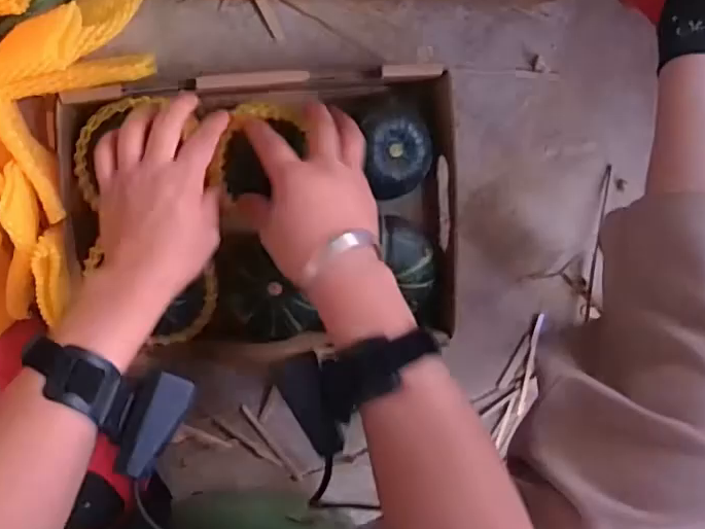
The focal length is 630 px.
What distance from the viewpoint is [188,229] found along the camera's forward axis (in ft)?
1.28

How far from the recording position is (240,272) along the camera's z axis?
49.7cm

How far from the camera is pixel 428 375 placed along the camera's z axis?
13.97 inches

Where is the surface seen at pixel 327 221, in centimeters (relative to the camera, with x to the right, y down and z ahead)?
(-1.5, -2.7, 39.4)

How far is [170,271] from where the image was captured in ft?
1.25

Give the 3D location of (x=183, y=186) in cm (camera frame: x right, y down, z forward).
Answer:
(-10.5, -4.8, 38.1)

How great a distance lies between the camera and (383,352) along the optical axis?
36.1cm

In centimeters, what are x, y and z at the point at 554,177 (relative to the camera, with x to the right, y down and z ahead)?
(19.6, -7.6, 58.0)

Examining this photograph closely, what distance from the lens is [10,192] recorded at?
39.5 cm

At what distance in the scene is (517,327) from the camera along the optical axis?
607mm

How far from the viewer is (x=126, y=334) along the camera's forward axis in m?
0.36

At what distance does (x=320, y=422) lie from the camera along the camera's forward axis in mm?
393
